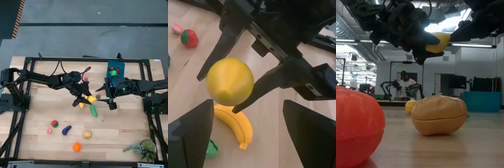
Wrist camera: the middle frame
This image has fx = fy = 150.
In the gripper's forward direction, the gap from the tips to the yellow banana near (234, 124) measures 13.4 cm.
